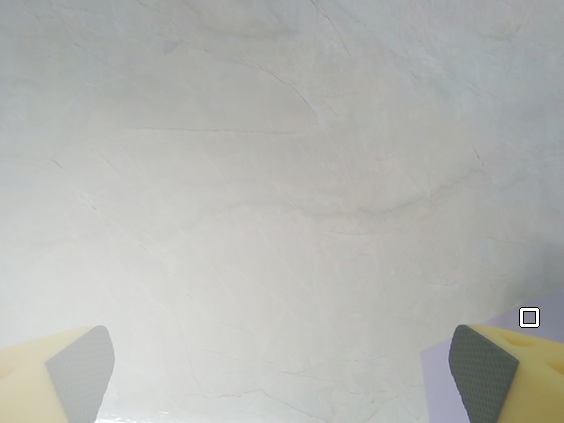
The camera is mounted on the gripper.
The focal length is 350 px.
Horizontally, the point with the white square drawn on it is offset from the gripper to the right.
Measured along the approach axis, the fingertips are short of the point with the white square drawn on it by eighteen centimetres.
